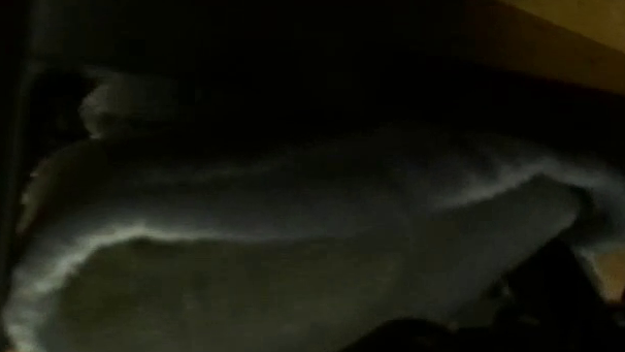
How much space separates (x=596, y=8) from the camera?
256 millimetres

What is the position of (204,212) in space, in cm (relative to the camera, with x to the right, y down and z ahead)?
(-1.8, 0.6, 13.1)

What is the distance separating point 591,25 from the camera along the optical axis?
0.26 metres

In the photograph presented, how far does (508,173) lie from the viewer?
136 mm

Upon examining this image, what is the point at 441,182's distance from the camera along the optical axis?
5.31 inches

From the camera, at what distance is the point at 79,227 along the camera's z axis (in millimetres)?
127

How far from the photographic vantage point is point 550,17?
0.25 metres

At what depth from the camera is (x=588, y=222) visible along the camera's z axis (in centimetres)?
15.3

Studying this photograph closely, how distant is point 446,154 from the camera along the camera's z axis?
135 mm

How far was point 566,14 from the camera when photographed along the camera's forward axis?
0.25 metres
